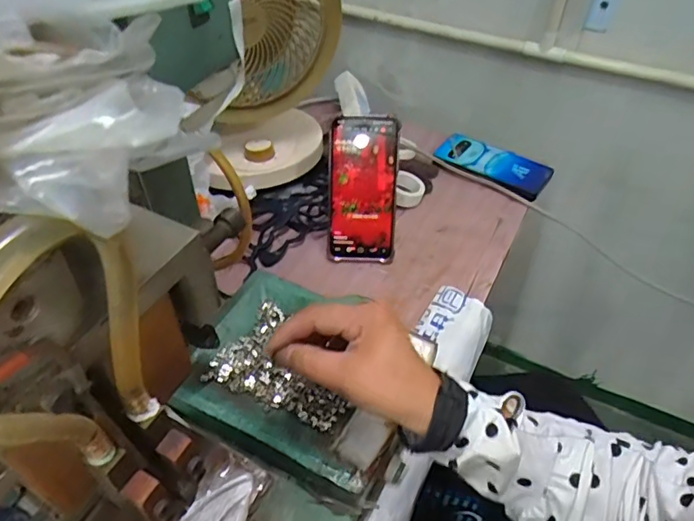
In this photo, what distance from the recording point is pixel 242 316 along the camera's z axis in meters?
0.491

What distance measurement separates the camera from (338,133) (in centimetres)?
58.1

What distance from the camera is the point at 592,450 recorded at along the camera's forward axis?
0.344 metres

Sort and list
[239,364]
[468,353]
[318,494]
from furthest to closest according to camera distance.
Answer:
[468,353] → [239,364] → [318,494]

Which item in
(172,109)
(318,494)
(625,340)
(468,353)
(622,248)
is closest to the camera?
(172,109)

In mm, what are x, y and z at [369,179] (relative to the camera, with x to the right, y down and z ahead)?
(26, -91, 593)

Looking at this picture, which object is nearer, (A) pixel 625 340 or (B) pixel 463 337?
(B) pixel 463 337

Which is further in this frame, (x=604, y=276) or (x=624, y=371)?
(x=624, y=371)

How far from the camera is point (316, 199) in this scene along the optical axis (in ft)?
2.317

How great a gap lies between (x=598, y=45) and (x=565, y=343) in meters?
0.694

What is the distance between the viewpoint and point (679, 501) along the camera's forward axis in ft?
1.035

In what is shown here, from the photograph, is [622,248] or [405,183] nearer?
[405,183]

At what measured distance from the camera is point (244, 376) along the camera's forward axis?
0.448 metres

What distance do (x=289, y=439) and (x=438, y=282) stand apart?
28.2cm

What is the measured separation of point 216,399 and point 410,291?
266 mm

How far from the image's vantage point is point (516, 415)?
34.8cm

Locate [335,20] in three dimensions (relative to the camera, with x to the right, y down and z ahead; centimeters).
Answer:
(-1.3, -27.6, 60.6)

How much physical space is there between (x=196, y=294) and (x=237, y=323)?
283 mm

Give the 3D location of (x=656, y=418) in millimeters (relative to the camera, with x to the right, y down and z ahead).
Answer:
(777, 397, 1322)

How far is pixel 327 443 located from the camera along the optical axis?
0.405 metres

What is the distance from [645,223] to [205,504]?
926 millimetres

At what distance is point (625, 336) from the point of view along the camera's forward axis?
1145mm

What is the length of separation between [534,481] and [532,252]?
2.573ft
